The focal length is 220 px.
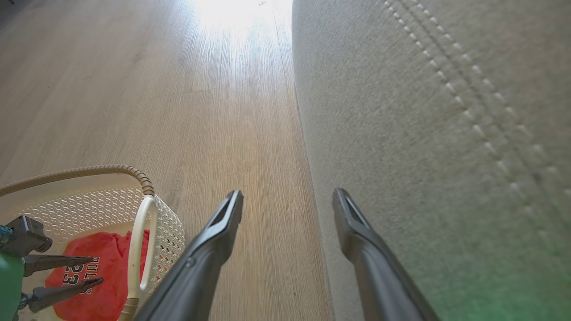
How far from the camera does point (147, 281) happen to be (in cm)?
23.0

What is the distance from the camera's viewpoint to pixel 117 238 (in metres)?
0.362

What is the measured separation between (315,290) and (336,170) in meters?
0.254

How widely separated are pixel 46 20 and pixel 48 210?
1.423 metres

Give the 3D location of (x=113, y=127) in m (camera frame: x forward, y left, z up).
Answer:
(0.571, 0.447, 0.090)

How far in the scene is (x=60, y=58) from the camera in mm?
817

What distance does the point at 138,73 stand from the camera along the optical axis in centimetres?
69.0

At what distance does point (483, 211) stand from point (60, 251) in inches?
22.16

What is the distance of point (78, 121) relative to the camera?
60.3cm

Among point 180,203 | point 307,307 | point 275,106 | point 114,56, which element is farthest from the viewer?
point 114,56

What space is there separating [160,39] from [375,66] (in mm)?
933

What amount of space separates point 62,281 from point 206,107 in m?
0.434

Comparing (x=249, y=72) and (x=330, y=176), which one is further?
(x=249, y=72)

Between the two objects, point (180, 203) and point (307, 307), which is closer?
point (307, 307)

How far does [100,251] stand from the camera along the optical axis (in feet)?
1.152

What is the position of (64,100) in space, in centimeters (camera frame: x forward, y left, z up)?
(66.8, 69.3, 19.4)

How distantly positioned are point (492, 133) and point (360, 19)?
108mm

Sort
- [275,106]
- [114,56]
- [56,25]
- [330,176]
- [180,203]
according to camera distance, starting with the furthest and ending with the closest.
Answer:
[56,25]
[114,56]
[275,106]
[180,203]
[330,176]

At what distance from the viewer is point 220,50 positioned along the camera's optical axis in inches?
28.02

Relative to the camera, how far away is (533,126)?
58mm

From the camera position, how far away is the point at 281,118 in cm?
53.2

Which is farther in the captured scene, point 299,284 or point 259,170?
point 259,170

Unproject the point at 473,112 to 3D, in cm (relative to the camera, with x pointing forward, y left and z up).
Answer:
(7.2, -6.3, 1.6)
